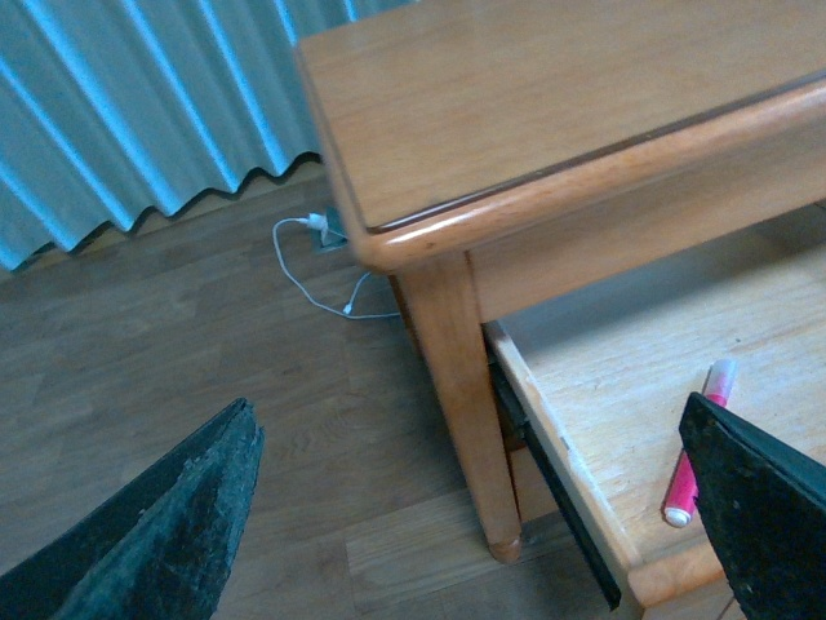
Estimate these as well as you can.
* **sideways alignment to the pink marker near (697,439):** Right: 4.4 cm
